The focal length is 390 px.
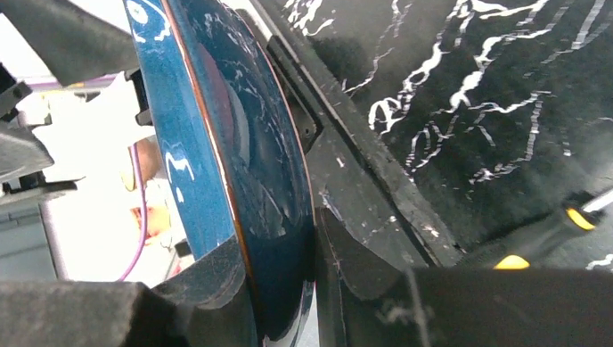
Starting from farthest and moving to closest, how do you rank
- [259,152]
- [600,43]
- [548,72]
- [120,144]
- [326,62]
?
[120,144] → [326,62] → [548,72] → [600,43] → [259,152]

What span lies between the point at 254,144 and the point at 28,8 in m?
0.203

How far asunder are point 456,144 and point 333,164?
13.9cm

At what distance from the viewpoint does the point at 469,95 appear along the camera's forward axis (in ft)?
0.863

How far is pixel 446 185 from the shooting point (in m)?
0.292

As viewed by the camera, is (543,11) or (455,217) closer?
(543,11)

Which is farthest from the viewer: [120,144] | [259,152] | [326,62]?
[120,144]

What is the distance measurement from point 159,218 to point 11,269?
168.9 centimetres

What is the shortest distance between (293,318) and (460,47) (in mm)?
220

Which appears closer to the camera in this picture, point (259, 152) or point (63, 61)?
point (259, 152)

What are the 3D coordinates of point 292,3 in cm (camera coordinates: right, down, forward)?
(-1.4, -17.2, 38.4)

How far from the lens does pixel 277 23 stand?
0.411 meters

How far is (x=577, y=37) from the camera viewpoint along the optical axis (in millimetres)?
209

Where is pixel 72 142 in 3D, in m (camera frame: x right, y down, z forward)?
(-0.262, -0.035, 0.422)

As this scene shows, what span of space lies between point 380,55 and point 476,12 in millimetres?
83

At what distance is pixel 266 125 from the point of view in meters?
0.108

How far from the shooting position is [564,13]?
0.211m

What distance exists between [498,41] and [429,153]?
9.2 cm

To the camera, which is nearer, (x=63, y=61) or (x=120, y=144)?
(x=63, y=61)

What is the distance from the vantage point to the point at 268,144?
10.6 centimetres

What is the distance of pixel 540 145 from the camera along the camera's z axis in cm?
23.5

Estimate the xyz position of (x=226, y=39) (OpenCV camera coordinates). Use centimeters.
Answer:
(-2.2, -3.6, 10.3)

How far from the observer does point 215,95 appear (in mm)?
92
